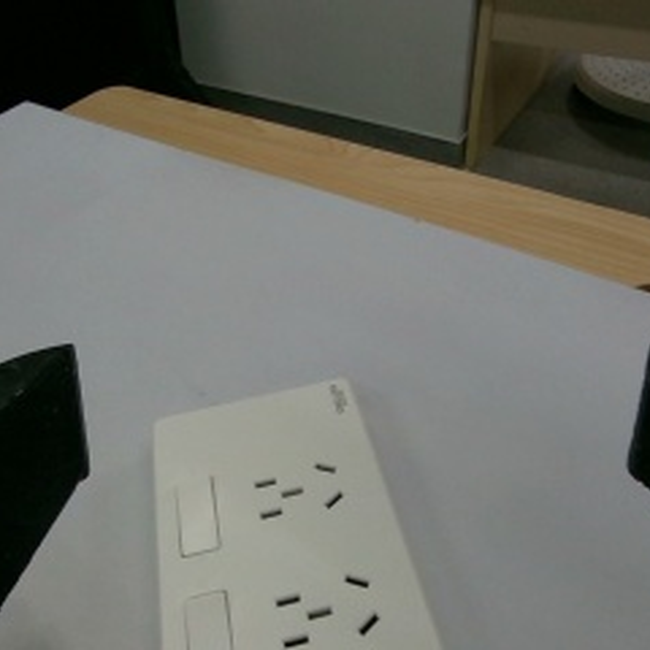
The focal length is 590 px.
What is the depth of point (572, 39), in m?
1.20
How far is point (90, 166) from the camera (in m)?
0.45
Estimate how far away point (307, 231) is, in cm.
37.0
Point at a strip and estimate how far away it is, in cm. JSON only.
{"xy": [296, 540], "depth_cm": 20.4}
